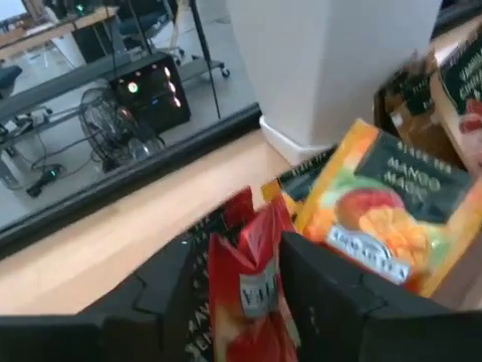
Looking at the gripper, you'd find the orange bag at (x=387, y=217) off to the right in this shot.
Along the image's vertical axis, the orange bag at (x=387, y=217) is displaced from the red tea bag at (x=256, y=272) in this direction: up.
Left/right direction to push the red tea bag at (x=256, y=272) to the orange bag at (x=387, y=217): right.
